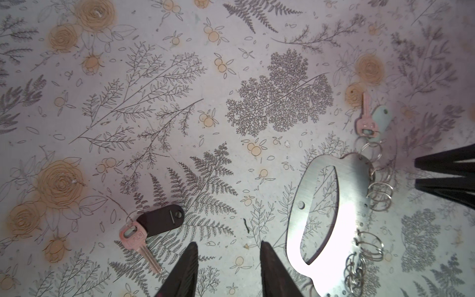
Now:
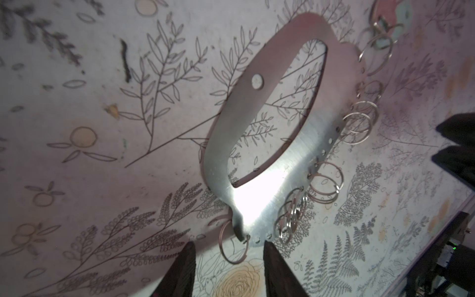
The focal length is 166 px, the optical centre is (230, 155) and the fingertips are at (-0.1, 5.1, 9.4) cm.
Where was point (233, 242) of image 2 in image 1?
out of view
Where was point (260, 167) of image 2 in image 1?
[320, 247]
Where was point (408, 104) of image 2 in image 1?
[429, 153]
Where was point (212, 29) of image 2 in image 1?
[272, 194]
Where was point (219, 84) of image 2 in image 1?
[283, 215]
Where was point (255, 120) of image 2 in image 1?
[307, 223]
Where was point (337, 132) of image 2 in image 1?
[366, 207]
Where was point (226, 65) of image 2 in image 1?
[283, 205]
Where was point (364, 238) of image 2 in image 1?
[453, 278]
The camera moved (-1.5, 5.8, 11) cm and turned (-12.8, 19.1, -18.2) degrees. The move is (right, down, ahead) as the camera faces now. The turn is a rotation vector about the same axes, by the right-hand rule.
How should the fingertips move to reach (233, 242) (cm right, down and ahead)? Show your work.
In image 1: out of view, so can't triangulate
Estimated depth ≈ 11.0 cm
Right of the camera ≈ 0.2 cm
Down from the camera ≈ 5.3 cm
From the fingertips = (right, down, depth) - fingertips = (0.2, 5.3, 11.0) - (-0.1, 5.1, 9.4) = (0.3, 0.2, 1.6) cm
Is that point where the fingertips would close? maybe
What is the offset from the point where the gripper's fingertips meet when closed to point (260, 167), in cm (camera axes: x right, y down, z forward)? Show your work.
In image 1: (320, 247)
Lens distortion: small, but non-square pixels can throw off triangulation
Estimated depth ≈ 10.8 cm
Right of the camera = (x - centre x) × depth / focal length = (260 - 230) × 10.8 / 166 = 2.0 cm
Down from the camera = (y - centre y) × depth / focal length = (167 - 155) × 10.8 / 166 = 0.8 cm
From the fingertips = (right, down, depth) - fingertips = (2.0, 0.8, 10.8) - (-0.1, 5.1, 9.4) = (2.1, -4.3, 1.4) cm
Is that point where the fingertips would close? no
